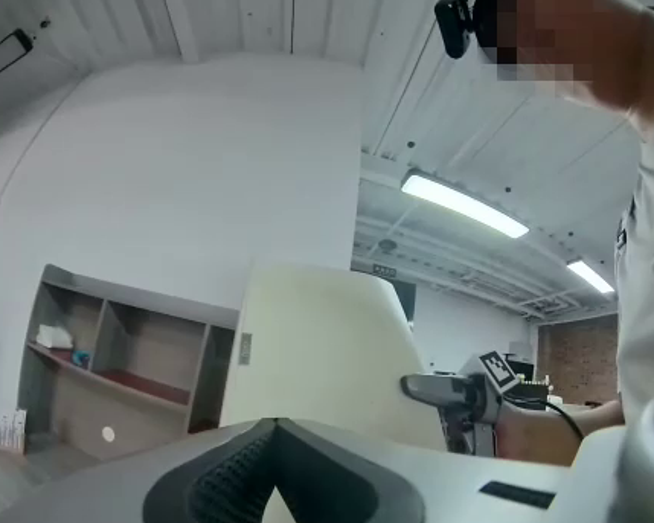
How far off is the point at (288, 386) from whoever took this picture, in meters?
0.197m
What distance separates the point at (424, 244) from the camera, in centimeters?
312.8cm
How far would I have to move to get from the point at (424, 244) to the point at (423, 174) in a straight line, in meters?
1.676m
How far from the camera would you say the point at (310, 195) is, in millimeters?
839mm
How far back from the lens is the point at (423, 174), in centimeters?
161.7cm
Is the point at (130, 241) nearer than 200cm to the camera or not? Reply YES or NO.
YES
